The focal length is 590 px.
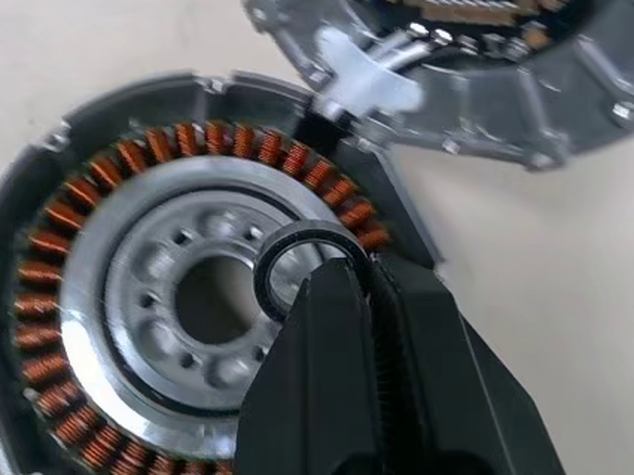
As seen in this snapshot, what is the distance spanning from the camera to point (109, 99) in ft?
0.378

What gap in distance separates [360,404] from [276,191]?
0.068 meters

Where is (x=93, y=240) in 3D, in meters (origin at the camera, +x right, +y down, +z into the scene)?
(-0.043, 0.001, 0.113)

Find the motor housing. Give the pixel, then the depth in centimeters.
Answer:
[122,298], 11.1 centimeters

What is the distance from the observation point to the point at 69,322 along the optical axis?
0.108 metres

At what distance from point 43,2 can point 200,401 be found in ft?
0.362

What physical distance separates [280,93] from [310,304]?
6.4 cm

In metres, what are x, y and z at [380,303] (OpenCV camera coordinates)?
(0.009, 0.009, 0.081)

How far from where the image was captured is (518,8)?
10.0 cm

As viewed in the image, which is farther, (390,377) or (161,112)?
(161,112)

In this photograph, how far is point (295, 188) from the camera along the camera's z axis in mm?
125

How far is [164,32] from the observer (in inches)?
6.05

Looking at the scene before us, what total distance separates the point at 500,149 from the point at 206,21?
89 millimetres

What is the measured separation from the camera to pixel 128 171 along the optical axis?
0.394 feet

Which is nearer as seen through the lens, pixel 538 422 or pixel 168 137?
pixel 538 422

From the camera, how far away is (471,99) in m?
0.111

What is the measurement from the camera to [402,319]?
7.2 cm
